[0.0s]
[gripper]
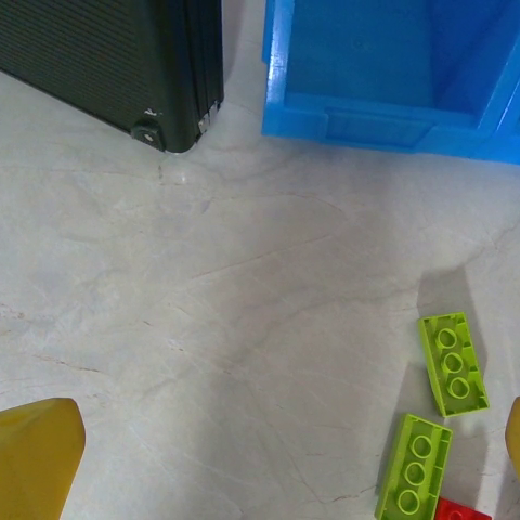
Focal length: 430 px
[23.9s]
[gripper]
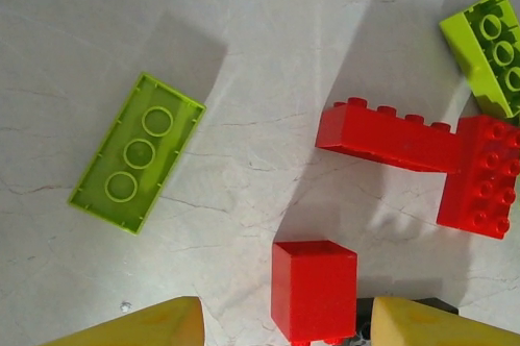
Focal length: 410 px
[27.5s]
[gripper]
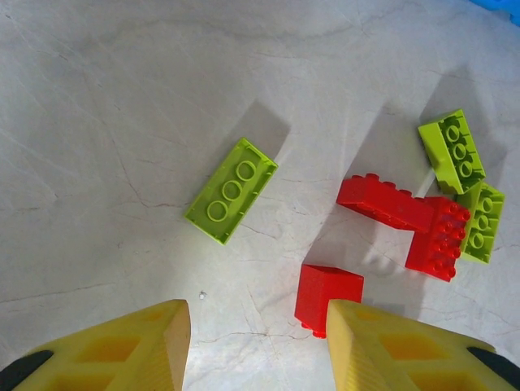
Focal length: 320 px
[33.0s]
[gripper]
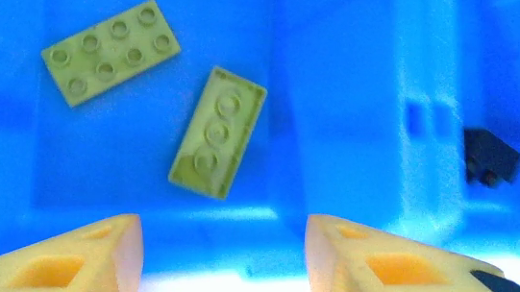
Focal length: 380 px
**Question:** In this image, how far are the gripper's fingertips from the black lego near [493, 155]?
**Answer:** ~195 mm.

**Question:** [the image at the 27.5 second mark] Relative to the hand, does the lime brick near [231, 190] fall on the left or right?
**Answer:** Left.

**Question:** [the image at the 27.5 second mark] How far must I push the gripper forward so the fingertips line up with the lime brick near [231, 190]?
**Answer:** ~117 mm.

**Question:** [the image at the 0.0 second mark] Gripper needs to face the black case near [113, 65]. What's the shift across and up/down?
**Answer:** 93 mm left, 68 mm up.

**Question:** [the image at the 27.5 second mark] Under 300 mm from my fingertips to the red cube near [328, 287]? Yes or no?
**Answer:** Yes.

